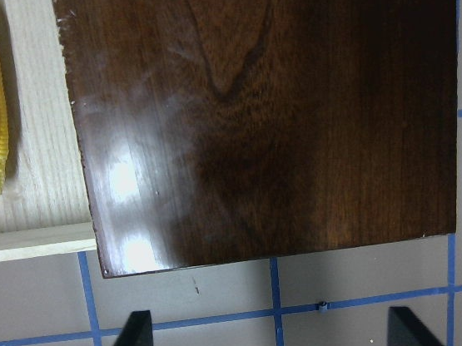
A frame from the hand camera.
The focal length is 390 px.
- hand lateral shift for the blue tape near (87, 293): left: 20.7 centimetres
